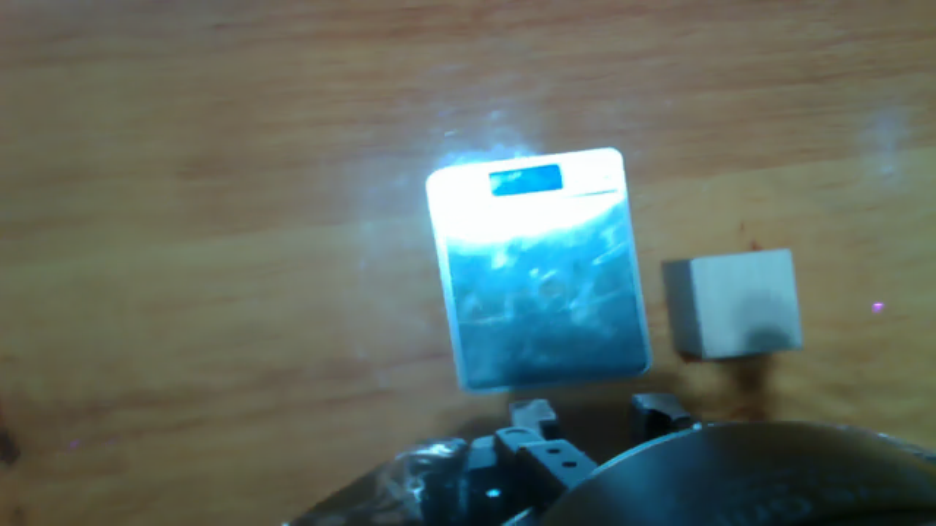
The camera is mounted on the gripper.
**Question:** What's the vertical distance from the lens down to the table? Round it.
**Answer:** The camera is at 37 cm.

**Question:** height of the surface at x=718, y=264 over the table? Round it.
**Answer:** Its height is 5 cm.

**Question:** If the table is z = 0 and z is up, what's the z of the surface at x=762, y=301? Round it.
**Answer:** It's 5 cm up.

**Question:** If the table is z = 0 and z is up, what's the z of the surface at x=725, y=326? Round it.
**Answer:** Its height is 5 cm.

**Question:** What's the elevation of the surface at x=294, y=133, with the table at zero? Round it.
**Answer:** It's 0 cm up.

